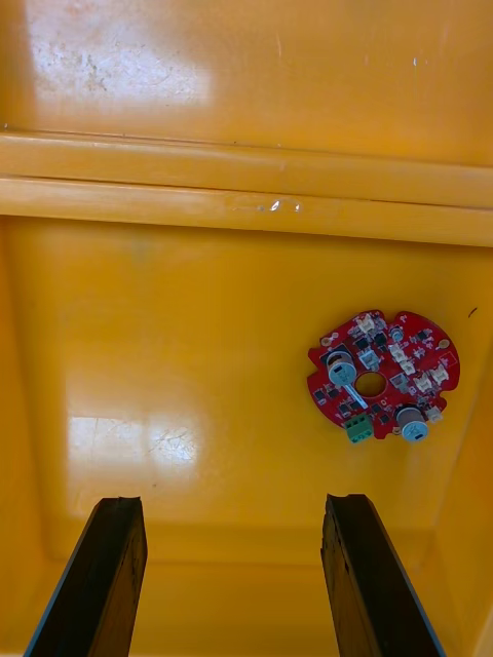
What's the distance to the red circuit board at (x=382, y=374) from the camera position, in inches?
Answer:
10 in
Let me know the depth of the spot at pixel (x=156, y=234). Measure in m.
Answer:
0.23 m
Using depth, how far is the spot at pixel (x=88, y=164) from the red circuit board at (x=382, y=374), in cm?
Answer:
20 cm
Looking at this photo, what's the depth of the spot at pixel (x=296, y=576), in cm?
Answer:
31 cm
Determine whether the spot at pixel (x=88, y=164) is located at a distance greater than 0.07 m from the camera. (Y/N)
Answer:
Y
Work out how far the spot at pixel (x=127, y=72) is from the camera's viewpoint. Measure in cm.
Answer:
20 cm
